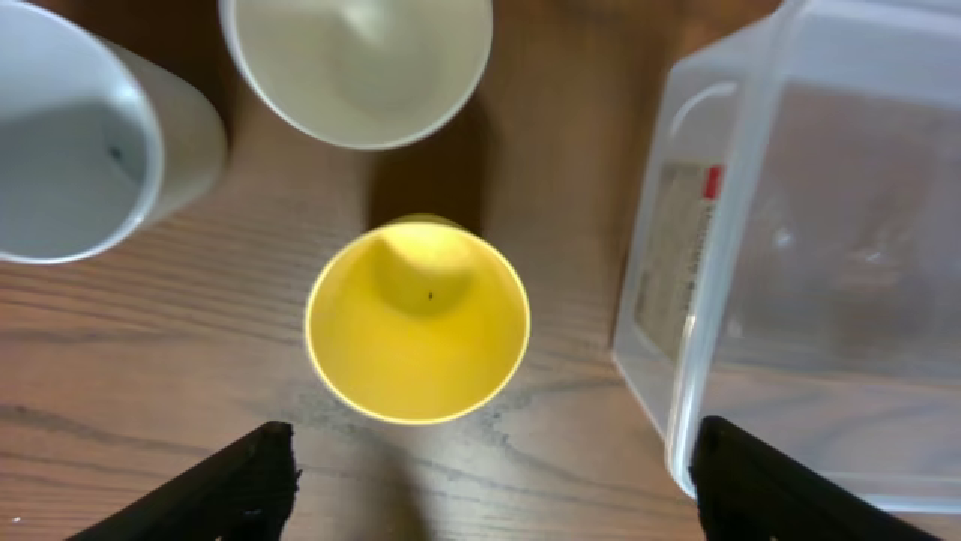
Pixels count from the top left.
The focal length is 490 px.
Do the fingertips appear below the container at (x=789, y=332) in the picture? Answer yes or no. yes
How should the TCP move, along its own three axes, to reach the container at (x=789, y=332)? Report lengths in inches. right 7.1, then down 3.4, then forward 6.7
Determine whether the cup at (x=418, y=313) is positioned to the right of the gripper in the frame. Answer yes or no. no
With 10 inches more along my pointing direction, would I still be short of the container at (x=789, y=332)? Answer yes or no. no
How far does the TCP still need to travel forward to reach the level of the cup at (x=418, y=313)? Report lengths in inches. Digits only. 5.8
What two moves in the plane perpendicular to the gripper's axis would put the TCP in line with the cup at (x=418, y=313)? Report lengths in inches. left 1.3, then down 2.3
